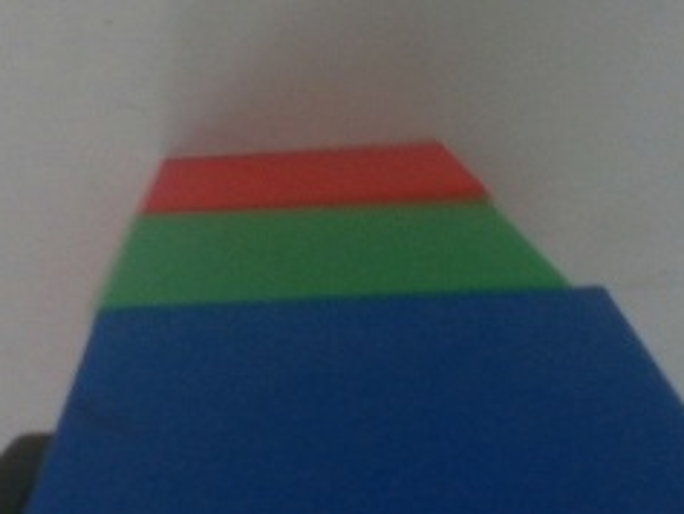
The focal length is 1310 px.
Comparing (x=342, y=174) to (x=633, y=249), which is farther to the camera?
(x=633, y=249)

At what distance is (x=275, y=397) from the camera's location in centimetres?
12.7

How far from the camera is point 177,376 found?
131mm

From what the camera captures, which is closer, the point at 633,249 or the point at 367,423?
the point at 367,423

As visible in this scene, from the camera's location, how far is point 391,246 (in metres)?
0.180

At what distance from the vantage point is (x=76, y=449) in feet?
0.379

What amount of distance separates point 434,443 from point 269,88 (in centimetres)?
12.3

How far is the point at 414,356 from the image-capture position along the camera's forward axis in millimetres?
138

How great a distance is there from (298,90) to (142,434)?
121mm

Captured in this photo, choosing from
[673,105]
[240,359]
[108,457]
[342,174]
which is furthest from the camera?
[673,105]

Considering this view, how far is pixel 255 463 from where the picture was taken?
0.114m

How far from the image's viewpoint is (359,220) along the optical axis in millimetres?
190

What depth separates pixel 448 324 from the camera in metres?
0.146

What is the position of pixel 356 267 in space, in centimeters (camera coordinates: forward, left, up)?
(16.9, -0.2, -0.1)

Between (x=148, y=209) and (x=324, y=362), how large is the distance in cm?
7.1

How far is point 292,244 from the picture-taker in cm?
17.9

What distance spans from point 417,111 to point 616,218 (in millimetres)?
42

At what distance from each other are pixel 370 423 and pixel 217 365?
19mm

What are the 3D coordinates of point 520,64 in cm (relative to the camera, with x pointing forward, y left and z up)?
(23.3, -3.2, 3.4)

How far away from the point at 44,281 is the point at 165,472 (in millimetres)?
127

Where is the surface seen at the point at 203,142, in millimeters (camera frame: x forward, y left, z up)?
(230, 24, 20)

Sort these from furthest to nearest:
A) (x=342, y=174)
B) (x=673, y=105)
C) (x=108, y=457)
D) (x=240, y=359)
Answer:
(x=673, y=105) > (x=342, y=174) > (x=240, y=359) > (x=108, y=457)

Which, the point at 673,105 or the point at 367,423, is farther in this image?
the point at 673,105
